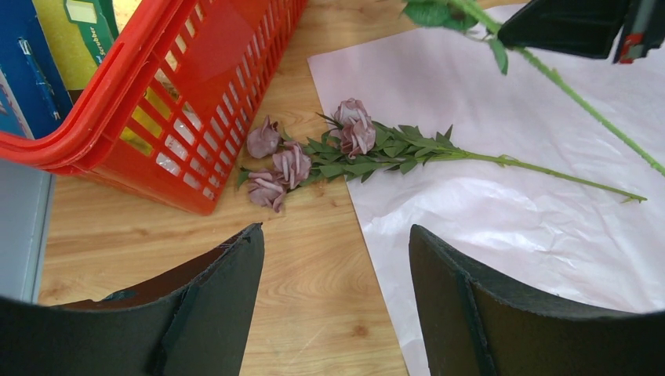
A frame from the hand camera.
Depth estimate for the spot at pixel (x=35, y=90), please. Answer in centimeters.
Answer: Roughly 22.8 centimeters.
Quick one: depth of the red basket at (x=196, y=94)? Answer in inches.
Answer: Roughly 10.7 inches.
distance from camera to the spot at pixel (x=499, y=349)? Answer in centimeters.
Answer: Roughly 6.6 centimeters.
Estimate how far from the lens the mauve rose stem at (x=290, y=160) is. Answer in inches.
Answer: Roughly 14.0 inches.
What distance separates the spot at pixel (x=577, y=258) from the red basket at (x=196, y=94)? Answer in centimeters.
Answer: Roughly 41.4 centimeters.
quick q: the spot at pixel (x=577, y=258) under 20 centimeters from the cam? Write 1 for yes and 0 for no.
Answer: 0
